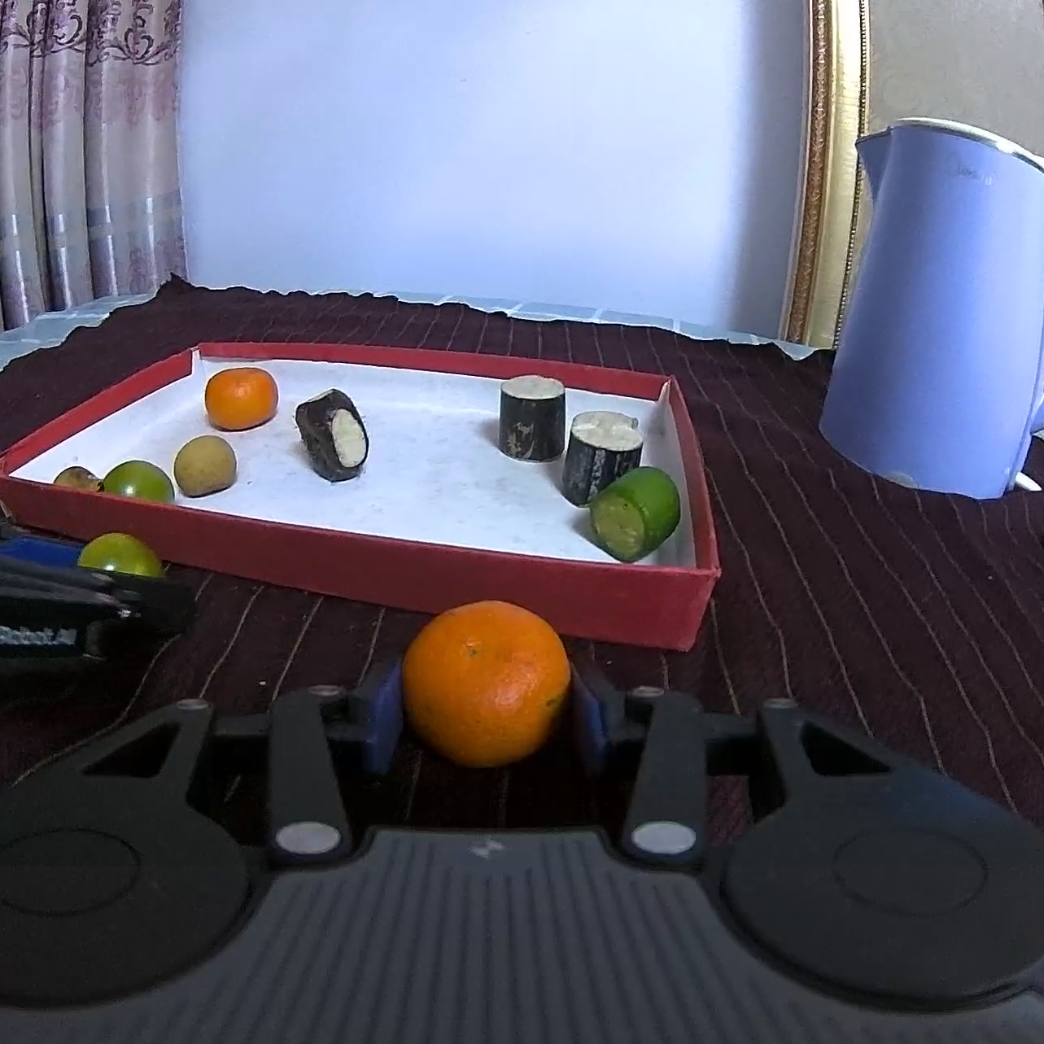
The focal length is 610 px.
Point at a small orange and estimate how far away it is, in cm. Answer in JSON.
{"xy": [487, 674], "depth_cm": 12.1}
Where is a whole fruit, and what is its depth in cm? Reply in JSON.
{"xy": [206, 460], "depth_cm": 25.8}
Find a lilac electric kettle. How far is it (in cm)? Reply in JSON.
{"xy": [938, 398], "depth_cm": 27.6}
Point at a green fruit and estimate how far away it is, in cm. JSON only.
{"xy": [133, 479], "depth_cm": 22.3}
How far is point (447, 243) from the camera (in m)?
0.933
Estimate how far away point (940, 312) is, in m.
0.261
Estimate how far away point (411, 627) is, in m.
0.197
